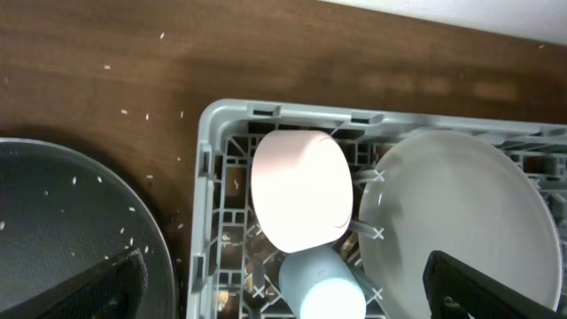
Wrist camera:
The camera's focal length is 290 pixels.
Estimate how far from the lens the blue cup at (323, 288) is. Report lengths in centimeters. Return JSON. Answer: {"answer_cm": 23.4}
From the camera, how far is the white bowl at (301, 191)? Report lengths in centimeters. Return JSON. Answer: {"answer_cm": 23.0}
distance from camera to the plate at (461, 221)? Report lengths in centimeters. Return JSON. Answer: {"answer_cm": 23.0}
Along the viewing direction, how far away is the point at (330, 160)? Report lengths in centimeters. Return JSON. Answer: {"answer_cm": 25.6}
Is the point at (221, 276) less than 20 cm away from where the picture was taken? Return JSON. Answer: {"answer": false}
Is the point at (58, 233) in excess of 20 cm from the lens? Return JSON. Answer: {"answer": true}
